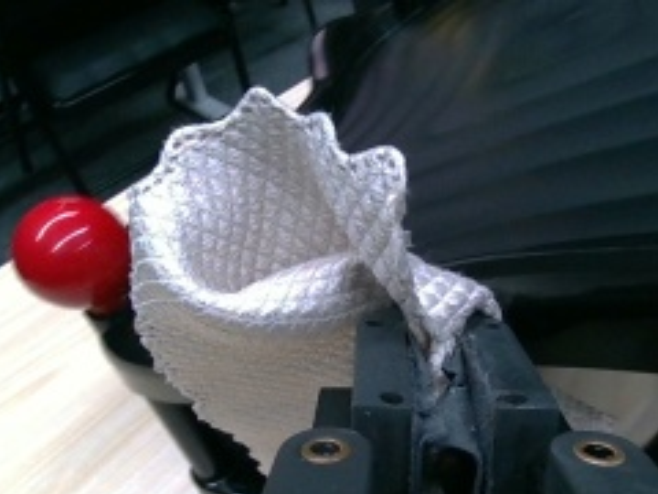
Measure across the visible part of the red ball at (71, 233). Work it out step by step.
True size ≈ 3.1 cm
Edge pixels: (71, 193), (71, 306)
Apparent size = 306 − 193 = 113 px
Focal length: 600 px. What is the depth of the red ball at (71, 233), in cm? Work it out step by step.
Distance from the camera = focal length × true size / apparent size = 600 × 3.1 / 113 = 16.5 cm
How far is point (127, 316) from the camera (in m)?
0.184
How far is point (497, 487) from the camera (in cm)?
7.8
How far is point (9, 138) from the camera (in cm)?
174.5
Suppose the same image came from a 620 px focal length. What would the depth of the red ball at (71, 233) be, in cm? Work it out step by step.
Distance from the camera = focal length × true size / apparent size = 620 × 3.1 / 113 = 17.0 cm
